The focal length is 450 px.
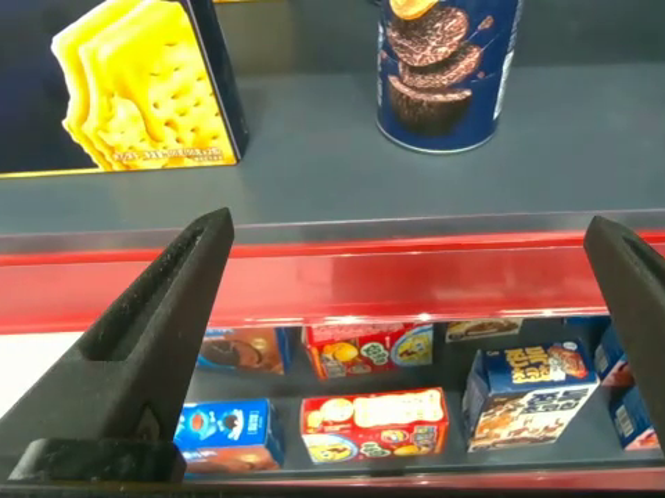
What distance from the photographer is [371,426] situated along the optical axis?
0.410 m

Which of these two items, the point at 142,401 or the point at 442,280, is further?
the point at 442,280

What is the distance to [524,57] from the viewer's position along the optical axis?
285mm

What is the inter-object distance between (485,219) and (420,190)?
3.5 centimetres

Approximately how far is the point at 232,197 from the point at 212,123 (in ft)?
0.122

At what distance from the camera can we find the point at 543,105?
0.828 ft

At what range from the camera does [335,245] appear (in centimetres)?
21.5

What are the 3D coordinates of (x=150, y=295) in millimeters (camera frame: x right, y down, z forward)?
(-37, 10, 96)

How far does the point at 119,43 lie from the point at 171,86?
2.5 cm

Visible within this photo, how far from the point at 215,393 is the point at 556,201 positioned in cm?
43.6

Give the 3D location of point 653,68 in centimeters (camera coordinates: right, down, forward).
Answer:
(20.1, -11.3, 26.6)

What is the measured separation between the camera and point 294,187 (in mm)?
231

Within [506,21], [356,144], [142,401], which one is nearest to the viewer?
[142,401]

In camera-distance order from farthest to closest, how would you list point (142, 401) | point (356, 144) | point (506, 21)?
point (356, 144), point (506, 21), point (142, 401)

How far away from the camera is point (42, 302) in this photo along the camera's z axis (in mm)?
232

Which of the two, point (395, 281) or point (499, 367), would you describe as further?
point (499, 367)

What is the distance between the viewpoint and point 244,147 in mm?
251

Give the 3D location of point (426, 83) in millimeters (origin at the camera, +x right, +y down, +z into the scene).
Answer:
(44, -78, 211)

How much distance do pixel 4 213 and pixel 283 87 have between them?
0.162 metres

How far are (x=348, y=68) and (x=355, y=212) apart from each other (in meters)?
0.125

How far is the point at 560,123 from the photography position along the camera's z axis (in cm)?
24.2

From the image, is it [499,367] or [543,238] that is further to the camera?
[499,367]

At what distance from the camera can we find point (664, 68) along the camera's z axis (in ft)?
0.871
